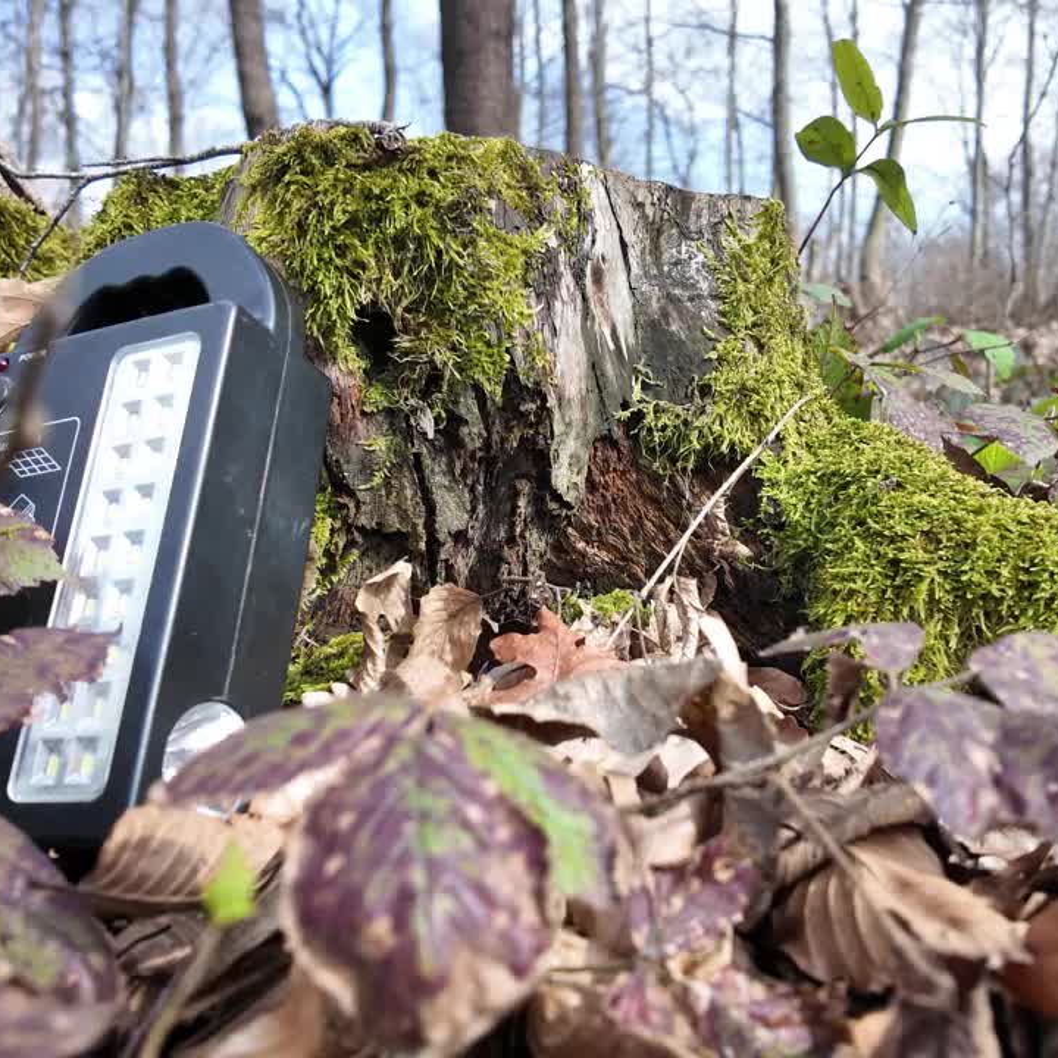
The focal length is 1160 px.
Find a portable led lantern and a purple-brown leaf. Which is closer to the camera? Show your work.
Portable led lantern: pixel (143, 517), depth ≈ 35.1 cm
Purple-brown leaf: pixel (419, 897), depth ≈ 19.8 cm
Compare the depths: 19.8 < 35.1
Closer to the camera: purple-brown leaf
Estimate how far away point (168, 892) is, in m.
0.27
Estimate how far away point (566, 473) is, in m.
0.48
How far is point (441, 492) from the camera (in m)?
0.48
